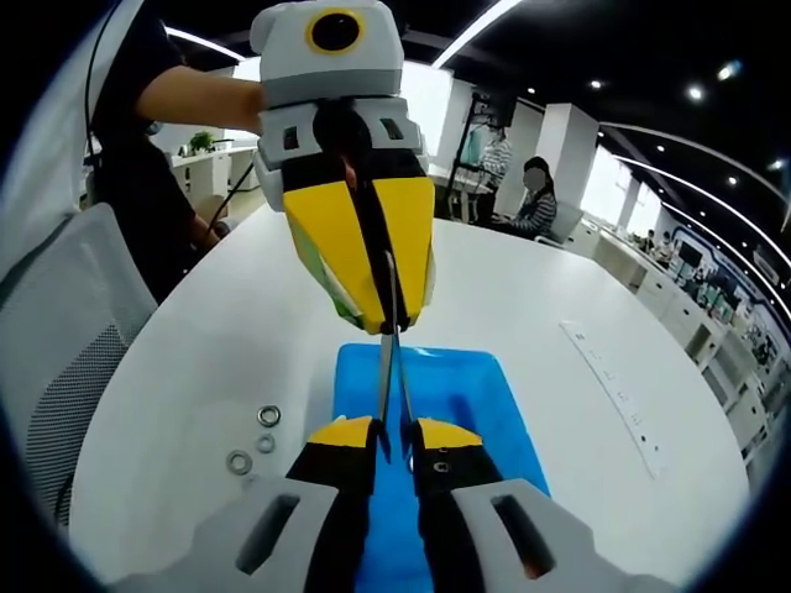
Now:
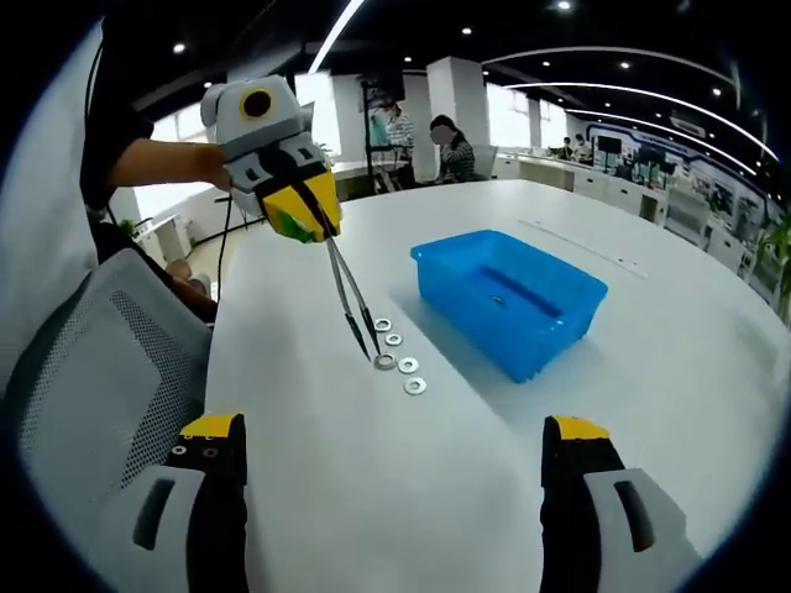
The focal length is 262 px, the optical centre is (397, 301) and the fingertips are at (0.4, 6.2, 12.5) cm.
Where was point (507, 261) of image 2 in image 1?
[483, 404]
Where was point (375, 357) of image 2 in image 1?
[233, 449]
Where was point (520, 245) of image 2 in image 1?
[505, 391]
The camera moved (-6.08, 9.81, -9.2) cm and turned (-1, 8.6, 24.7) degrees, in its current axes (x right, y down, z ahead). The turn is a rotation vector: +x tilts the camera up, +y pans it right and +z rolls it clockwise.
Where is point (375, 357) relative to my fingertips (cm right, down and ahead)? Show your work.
Match in image 1: (233, 449)
Lens distortion: too large to triangulate
Depth ≈ 21.5 cm
Right of the camera = (x − centre x) × depth ÷ focal length = (375 − 397) × 21.5 ÷ 262 = -1.8 cm
Down from the camera = (y − centre y) × depth ÷ focal length = (357 − 301) × 21.5 ÷ 262 = 4.6 cm
Offset = (right, down, depth) − fingertips = (-1.8, 4.6, 21.5) − (0.4, 6.2, 12.5) = (-2.2, -1.6, 9.0) cm
Would the fingertips close on that exact spot? no
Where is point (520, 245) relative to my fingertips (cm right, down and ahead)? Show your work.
Match in image 1: (505, 391)
Lens distortion: too large to triangulate
Depth ≈ 26.5 cm
Right of the camera ≈ 13.9 cm
Down from the camera ≈ -6.4 cm
Offset = (right, down, depth) − fingertips = (13.9, -6.4, 26.5) − (0.4, 6.2, 12.5) = (13.5, -12.6, 14.0) cm
Would the fingertips close on that exact spot? no
